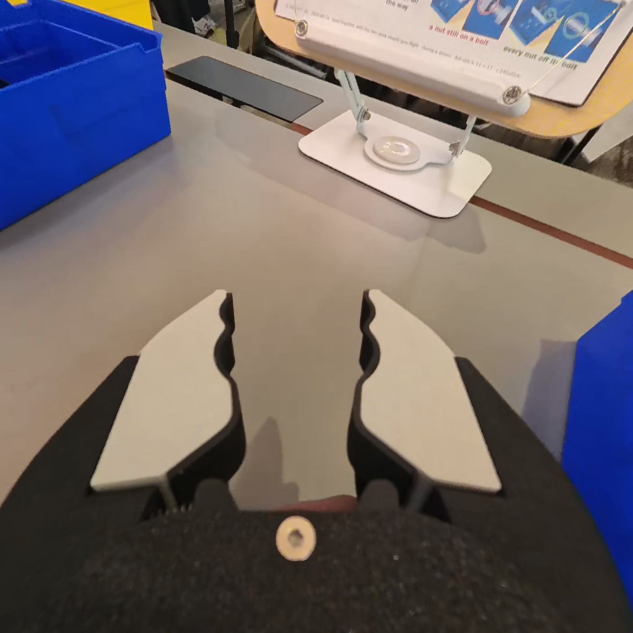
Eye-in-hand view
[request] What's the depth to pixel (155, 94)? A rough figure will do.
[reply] 36cm
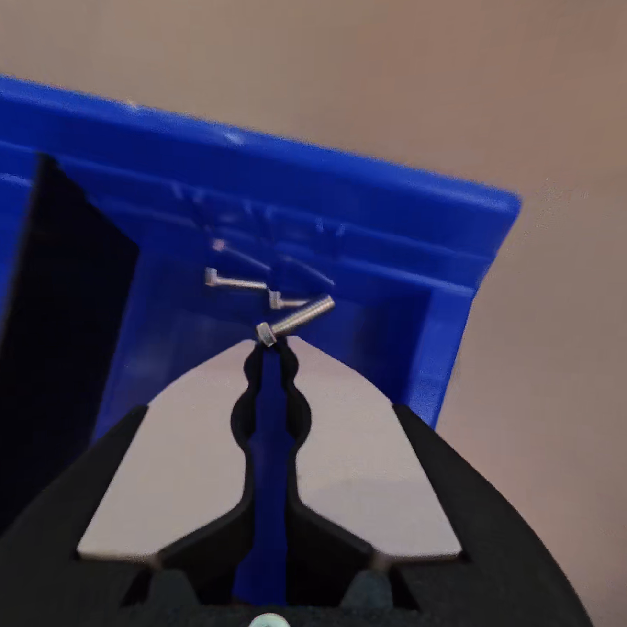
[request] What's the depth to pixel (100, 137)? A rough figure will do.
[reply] 11cm
